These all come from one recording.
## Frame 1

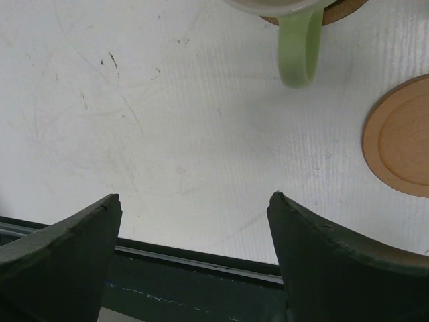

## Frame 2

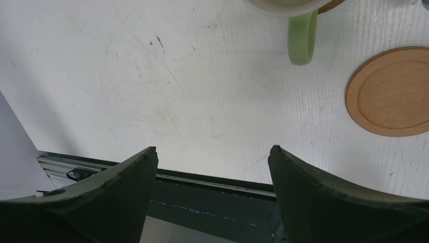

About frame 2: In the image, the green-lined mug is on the right.
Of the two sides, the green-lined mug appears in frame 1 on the right.
